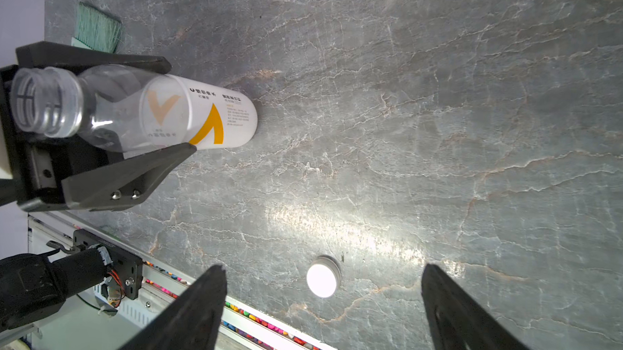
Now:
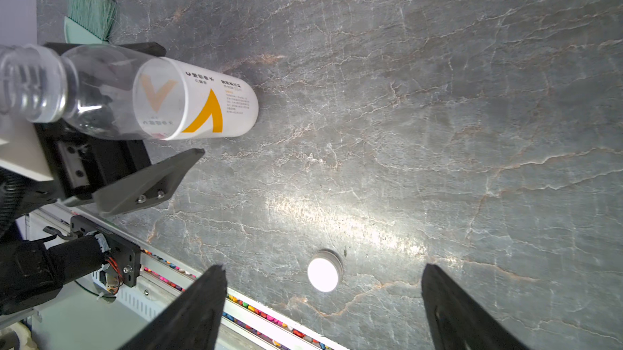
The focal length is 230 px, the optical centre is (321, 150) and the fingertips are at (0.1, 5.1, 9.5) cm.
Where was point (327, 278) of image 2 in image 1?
[326, 283]
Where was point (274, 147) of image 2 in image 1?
[273, 157]
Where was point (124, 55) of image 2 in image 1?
[132, 73]
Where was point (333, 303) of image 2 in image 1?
[332, 308]
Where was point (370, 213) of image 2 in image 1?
[365, 219]
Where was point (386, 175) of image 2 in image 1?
[380, 182]
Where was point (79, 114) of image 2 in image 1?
[93, 129]
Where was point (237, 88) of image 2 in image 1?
[237, 101]
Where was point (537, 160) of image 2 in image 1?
[520, 164]
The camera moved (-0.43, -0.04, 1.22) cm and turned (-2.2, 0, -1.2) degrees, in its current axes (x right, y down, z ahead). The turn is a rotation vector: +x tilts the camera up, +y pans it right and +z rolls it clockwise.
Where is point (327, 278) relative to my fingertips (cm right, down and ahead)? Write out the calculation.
In image 1: (326, 283)
Lens distortion: small
Corrected for the turn = (326, 283) rotated by (2.2, 0, 1.2) degrees = (323, 272)
Shift in y = 272 - 278 = -6 px, too small to triangulate
Estimated depth ~ 25.5 cm
Right of the camera ~ 0.7 cm
Down from the camera ~ 13.3 cm
Offset = (right, down, depth) - fingertips = (0.7, 13.3, 25.5) - (0.1, 5.1, 9.5) = (0.6, 8.2, 16.0) cm
Between the fingers? no
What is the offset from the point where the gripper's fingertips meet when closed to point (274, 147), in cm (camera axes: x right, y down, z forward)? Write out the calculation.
In image 1: (273, 157)
Lens distortion: small
Corrected for the turn = (273, 157) rotated by (2.2, 0, 1.2) degrees = (273, 147)
Shift in x = 273 - 274 = -1 px, too small to triangulate
Estimated depth ~ 28.2 cm
Right of the camera = (x - centre x) * depth / focal length = (274 - 321) * 28.2 / 230 = -5.8 cm
Down from the camera = (y - centre y) * depth / focal length = (147 - 150) * 28.2 / 230 = -0.4 cm
Offset = (right, down, depth) - fingertips = (-5.8, -0.4, 28.2) - (0.1, 5.1, 9.5) = (-5.9, -5.5, 18.7) cm
Between the fingers? no
